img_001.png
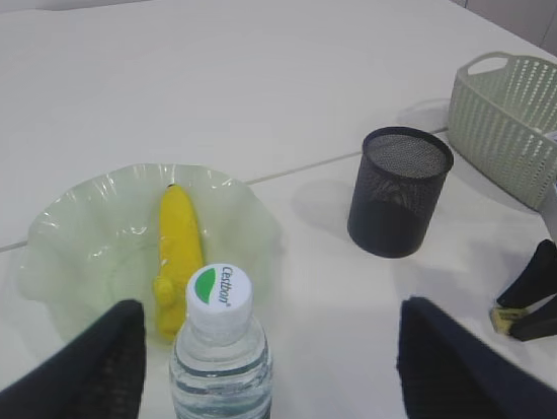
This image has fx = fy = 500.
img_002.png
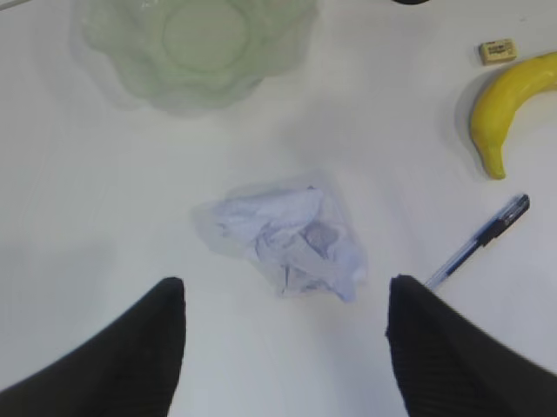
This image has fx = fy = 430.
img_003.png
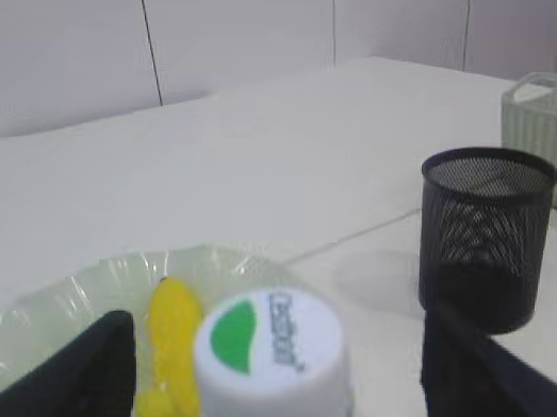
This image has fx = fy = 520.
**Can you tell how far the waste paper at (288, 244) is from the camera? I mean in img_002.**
33.7 cm.

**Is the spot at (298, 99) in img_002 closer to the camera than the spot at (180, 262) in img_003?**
Nope.

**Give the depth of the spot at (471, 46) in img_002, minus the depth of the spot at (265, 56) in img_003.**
-56.0 cm.

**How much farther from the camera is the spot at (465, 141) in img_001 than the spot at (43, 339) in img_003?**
28.7 cm.

